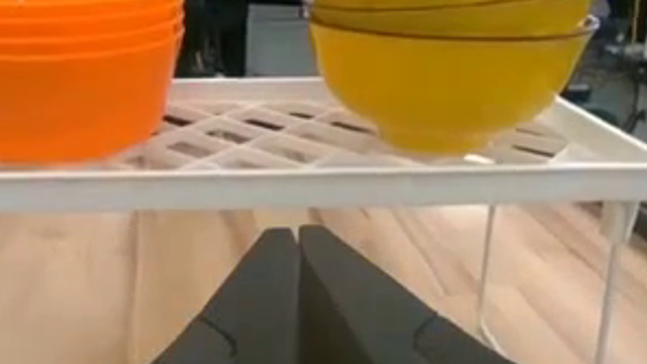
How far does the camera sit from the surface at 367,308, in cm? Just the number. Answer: 7.9
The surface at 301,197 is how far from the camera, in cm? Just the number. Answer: 26.0
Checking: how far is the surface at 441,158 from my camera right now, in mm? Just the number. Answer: 293
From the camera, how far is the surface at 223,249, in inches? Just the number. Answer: 20.6
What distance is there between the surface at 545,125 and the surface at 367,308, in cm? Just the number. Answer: 25.5
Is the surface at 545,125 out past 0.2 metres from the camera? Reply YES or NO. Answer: YES
